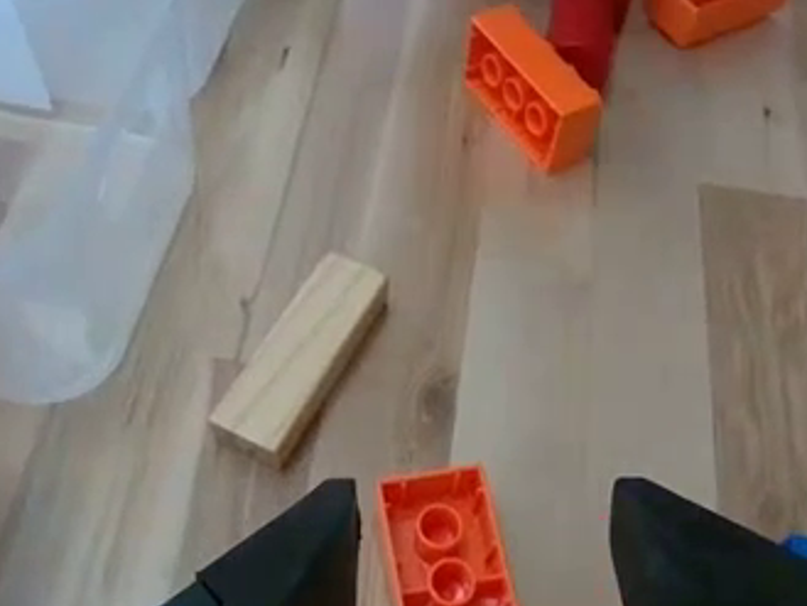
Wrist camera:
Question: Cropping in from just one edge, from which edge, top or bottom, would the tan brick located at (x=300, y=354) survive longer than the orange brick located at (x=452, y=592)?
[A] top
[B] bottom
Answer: [B]

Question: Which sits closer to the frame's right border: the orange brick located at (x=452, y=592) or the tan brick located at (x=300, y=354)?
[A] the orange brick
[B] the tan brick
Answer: [A]

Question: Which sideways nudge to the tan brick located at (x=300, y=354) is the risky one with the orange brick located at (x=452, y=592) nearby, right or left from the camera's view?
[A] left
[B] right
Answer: [B]

